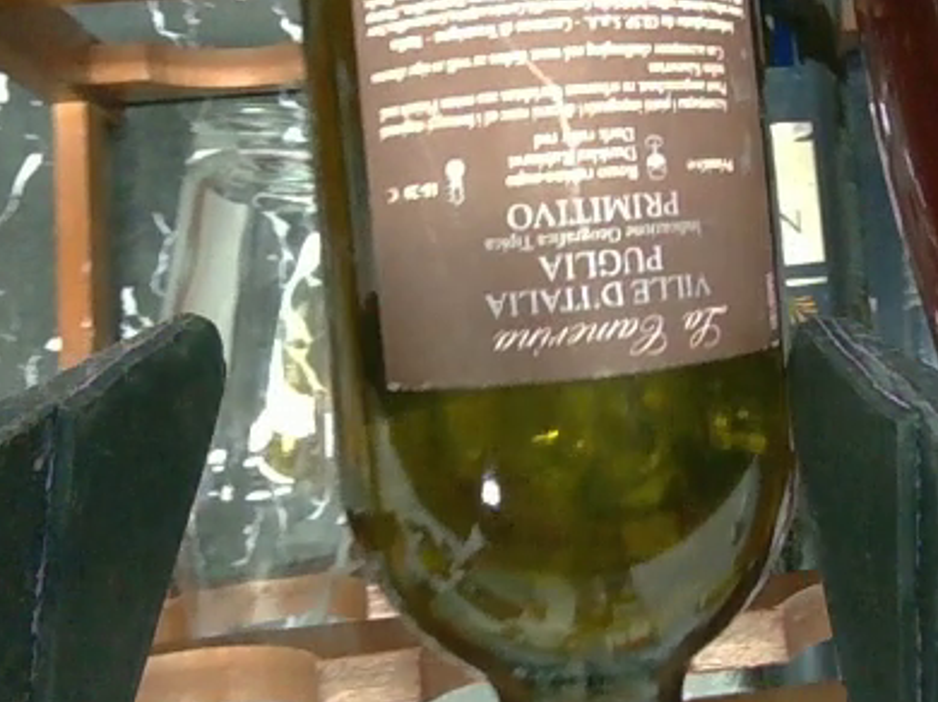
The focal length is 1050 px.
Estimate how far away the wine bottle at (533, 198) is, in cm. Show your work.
Physical size ≈ 6.3 cm
Opposite edges: (323, 216), (767, 180)
Apparent size = √((767 − 323)² + (216 − 180)²) = 445 px
Distance = focal length × physical size ÷ apparent size = 1050 × 6.3 ÷ 445 = 14.9 cm
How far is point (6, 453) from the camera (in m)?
0.092
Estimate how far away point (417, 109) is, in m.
0.139
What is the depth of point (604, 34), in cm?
13.8
